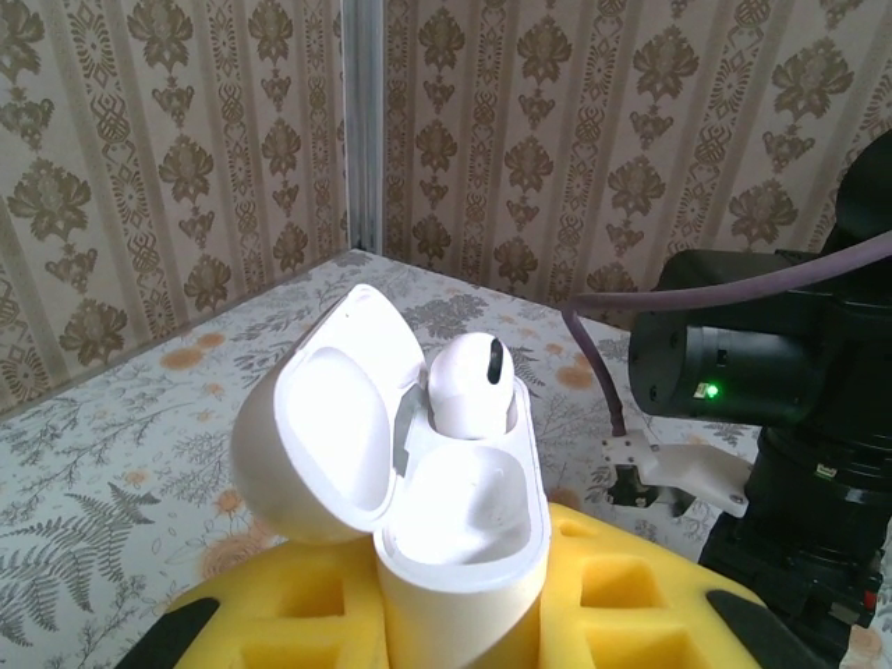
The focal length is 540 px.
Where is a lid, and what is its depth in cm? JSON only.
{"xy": [342, 386], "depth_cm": 7.4}
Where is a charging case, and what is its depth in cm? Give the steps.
Pixel: (460, 526)
Edge pixels: (297, 347), (536, 611)
Apparent span = sqrt((536 - 297)^2 + (611 - 347)^2) = 356 px
Real span ≈ 4.2 cm
Distance from the camera = focal length * real span / apparent span = 540 * 4.2 / 356 = 6.4 cm
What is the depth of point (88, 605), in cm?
33.2
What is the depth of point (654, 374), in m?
0.23
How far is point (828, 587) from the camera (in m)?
0.23
